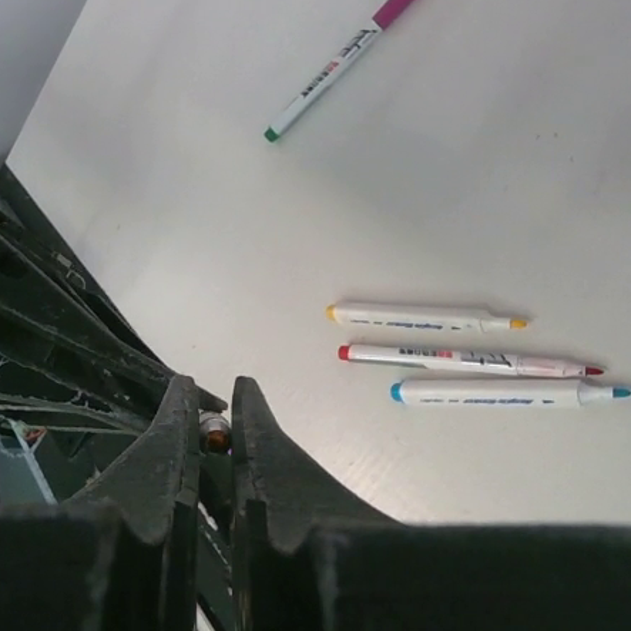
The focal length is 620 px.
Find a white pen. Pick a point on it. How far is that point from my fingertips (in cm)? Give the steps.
Where the fingertips would meet: pixel (219, 387), depth ≈ 14.9 cm
White pen: pixel (415, 356), depth ≈ 33.2 cm
Ahead = object depth - fingertip depth = 33.2 - 14.9 = 18.3 cm
Right of the fingertips ≈ 10.4 cm
Down from the fingertips ≈ 0.4 cm
Total distance = √(ahead² + right² + down²) = √(18.3² + 10.4² + 0.4²) = 21.1 cm
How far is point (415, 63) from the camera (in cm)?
37.0
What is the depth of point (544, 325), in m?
0.299
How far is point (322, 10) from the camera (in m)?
0.423
